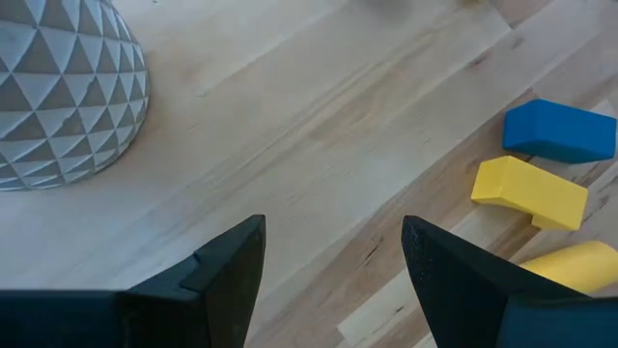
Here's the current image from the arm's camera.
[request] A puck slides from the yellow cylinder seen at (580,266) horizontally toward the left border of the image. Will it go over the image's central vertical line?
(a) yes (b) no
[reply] a
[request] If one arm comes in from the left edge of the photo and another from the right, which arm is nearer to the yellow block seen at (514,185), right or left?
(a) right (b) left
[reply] a
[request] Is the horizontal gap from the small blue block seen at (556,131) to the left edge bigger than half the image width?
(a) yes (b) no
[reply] a
